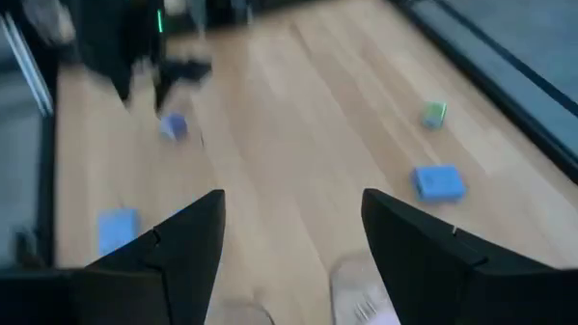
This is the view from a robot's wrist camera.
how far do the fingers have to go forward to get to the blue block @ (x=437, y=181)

Approximately 28.8 centimetres.

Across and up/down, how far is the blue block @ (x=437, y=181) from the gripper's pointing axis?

22.0 centimetres to the right, 13.5 centimetres down.

